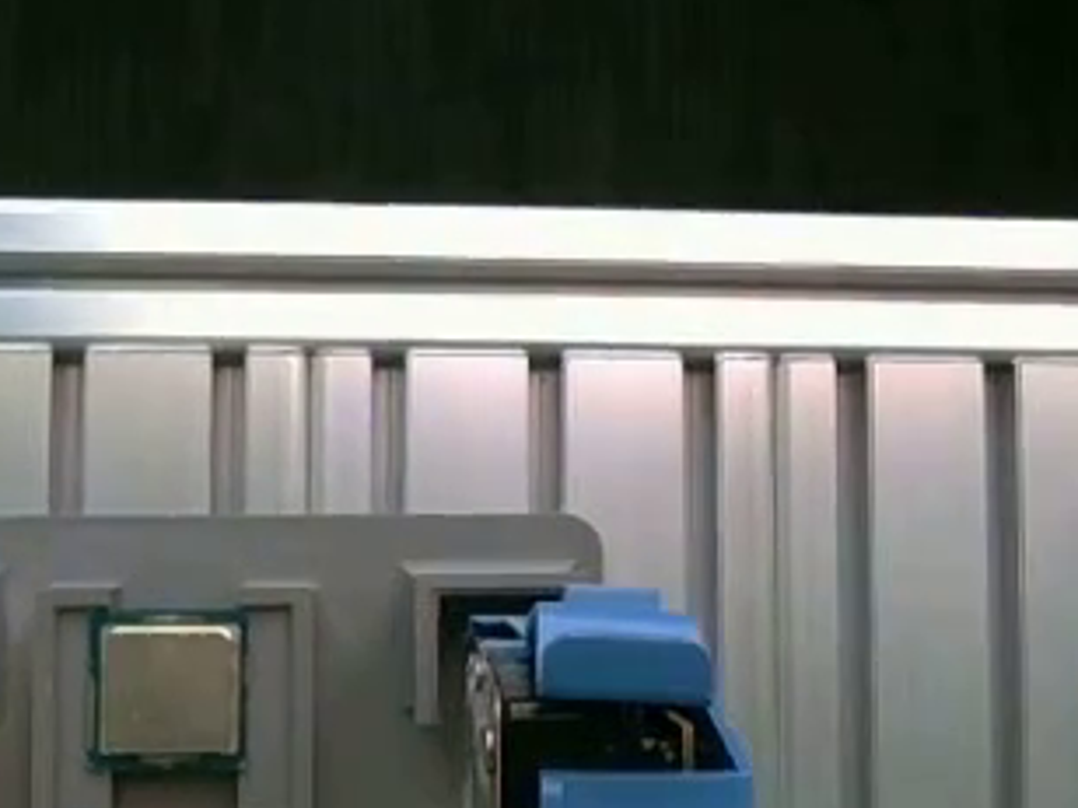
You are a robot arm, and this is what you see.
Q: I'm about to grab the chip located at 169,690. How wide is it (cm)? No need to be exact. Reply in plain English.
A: 3 cm
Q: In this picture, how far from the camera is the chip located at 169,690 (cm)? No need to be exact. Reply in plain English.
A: 32 cm from the camera.
